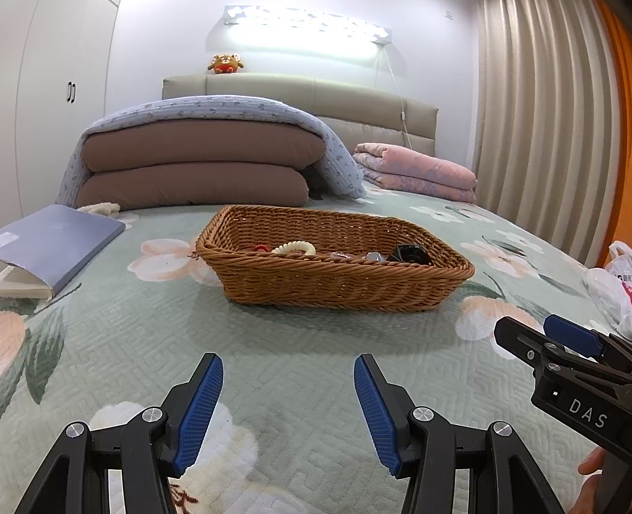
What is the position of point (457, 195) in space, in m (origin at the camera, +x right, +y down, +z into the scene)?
(0.777, -0.350, 1.387)

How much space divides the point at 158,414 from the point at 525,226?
6.927 feet

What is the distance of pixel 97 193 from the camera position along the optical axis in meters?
0.539

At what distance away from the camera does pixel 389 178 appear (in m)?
1.315

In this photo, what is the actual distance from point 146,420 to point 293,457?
10.6cm

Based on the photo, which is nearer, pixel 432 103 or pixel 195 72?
pixel 195 72

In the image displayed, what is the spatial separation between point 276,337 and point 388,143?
1869 millimetres

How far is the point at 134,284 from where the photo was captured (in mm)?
279

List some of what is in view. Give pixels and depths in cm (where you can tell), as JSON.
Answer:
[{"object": "plastic bag", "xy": [625, 293]}, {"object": "grey-blue book", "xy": [50, 243], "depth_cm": 27.6}, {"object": "cream bead bracelet", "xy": [294, 248]}, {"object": "brown wicker basket", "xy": [342, 284], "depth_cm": 26.1}]

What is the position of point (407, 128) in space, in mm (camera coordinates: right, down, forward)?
(672, -933, 1809)

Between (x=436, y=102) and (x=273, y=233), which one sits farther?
(x=436, y=102)

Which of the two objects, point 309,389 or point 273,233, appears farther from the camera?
point 273,233

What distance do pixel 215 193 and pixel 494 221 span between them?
1.130 meters

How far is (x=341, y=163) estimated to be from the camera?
757 millimetres

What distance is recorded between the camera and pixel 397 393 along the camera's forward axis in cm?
8.7

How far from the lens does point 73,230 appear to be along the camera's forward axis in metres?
0.336

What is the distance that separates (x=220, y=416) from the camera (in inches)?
5.92

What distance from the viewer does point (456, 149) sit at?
2099 millimetres
